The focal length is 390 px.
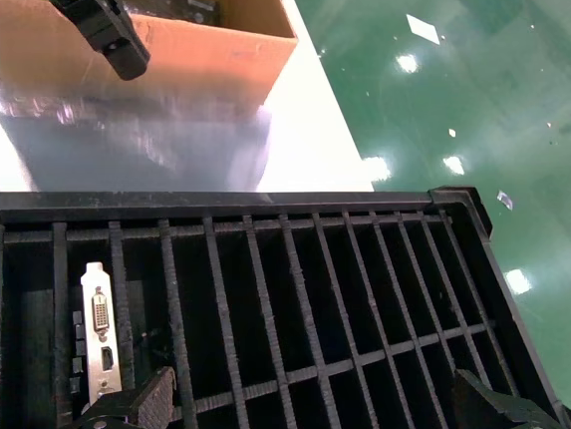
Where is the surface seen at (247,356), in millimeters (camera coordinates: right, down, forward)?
(-35, 133, 366)

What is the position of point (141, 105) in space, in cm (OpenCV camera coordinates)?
(-17.9, -13.5, 48.2)

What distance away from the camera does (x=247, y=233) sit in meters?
0.37

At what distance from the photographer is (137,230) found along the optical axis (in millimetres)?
328

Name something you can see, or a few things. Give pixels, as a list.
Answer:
- graphics card (100,333)

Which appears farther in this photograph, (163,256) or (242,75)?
(242,75)

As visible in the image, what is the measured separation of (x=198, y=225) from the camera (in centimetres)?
35.3

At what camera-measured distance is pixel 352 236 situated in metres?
0.42

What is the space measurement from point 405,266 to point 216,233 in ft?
0.75

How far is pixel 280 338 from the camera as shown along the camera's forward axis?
15.23 inches

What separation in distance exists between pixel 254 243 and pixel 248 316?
0.228ft

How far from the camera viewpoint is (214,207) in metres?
0.35

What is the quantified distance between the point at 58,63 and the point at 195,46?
0.14 metres

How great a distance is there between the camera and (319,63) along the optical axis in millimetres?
739

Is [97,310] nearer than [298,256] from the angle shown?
Yes

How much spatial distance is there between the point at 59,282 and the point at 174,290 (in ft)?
0.28

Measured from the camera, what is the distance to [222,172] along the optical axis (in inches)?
21.06

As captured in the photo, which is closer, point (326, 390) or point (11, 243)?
point (11, 243)
